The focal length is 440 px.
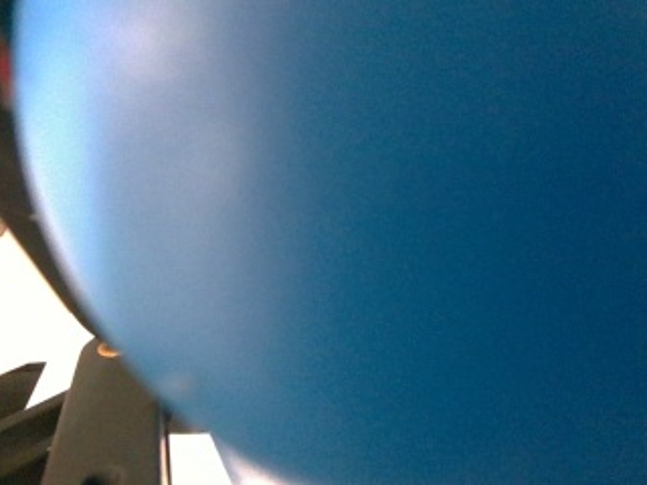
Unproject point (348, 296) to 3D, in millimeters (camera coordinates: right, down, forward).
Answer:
(3, 6, 52)

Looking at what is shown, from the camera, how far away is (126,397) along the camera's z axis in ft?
0.238

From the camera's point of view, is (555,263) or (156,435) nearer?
(555,263)

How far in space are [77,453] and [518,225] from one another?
6.7 cm

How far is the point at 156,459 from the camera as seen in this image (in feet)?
0.206

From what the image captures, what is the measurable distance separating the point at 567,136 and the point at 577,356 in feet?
0.078

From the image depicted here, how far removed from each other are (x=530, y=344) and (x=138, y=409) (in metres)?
0.060

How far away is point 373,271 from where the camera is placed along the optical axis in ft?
0.164

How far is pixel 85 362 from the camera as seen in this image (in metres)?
0.078

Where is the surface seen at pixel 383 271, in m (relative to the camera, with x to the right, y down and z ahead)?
(0.007, 0.003, 0.050)

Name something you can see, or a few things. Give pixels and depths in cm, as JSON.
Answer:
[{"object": "blue bottle wall", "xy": [399, 243], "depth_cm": 4.8}]

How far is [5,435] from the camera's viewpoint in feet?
0.232

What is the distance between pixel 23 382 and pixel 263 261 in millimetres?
446

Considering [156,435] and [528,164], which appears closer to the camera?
[528,164]

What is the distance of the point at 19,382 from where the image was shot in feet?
1.268

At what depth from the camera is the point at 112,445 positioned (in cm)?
6.4

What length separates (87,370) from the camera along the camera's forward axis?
0.076 m
